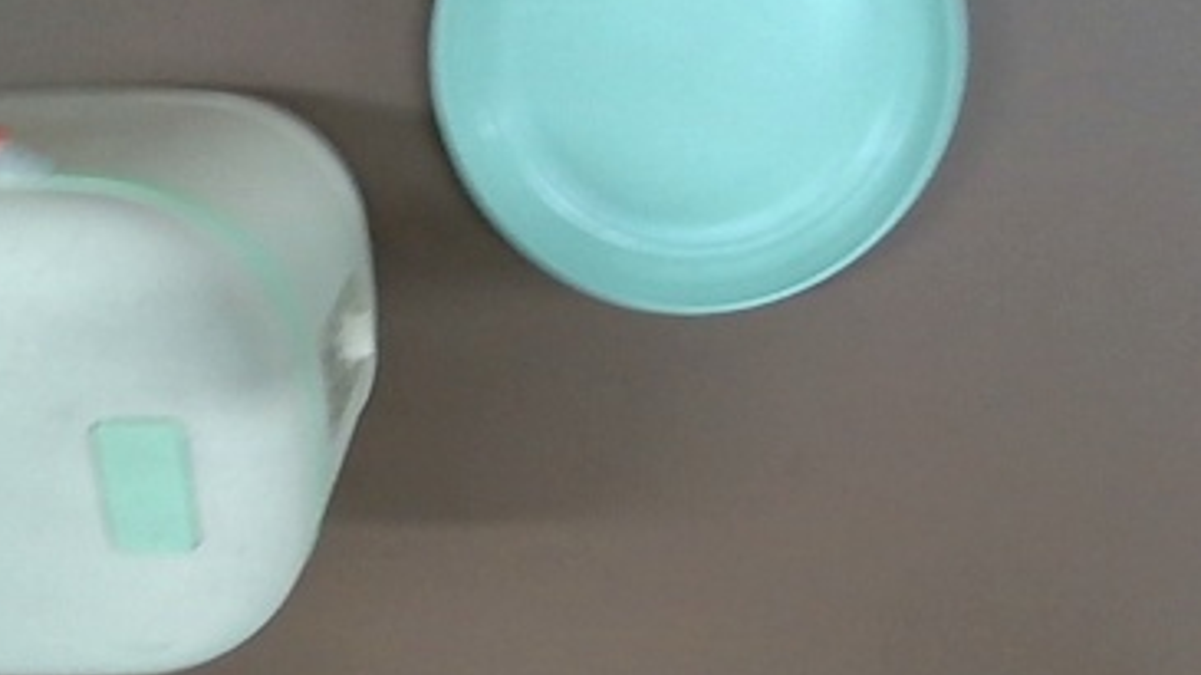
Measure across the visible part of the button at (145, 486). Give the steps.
Actual size: about 2.8 cm
Endpoints: (96, 493), (191, 481)
Apparent size = sqrt((191 - 96)^2 + (493 - 481)^2) = 96 px
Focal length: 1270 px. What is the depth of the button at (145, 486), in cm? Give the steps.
Depth = focal length * actual size / apparent size = 1270 * 2.8 / 96 = 37.0 cm
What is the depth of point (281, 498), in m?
0.39
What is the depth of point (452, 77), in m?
0.49
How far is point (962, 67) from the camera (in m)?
0.48
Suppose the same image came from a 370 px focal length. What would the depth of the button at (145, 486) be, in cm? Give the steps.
Depth = focal length * actual size / apparent size = 370 * 2.8 / 96 = 10.8 cm
